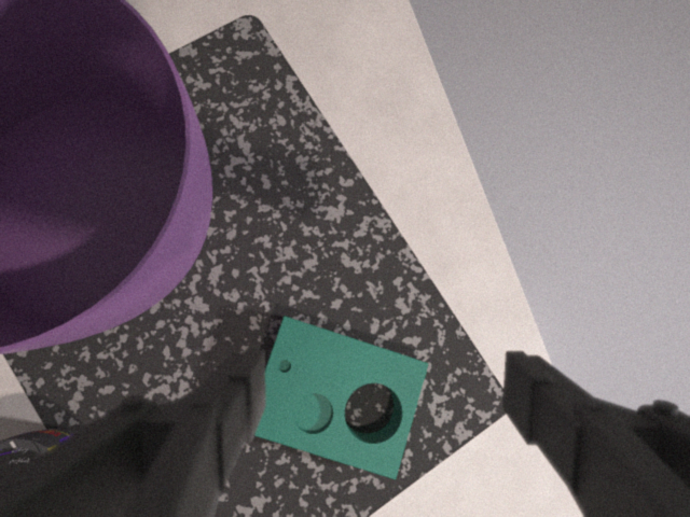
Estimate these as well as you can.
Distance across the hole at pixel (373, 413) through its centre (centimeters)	5
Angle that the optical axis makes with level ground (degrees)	80
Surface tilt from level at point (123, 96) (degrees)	75
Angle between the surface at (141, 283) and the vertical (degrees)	1
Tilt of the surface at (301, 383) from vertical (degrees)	90
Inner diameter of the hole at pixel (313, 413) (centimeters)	3
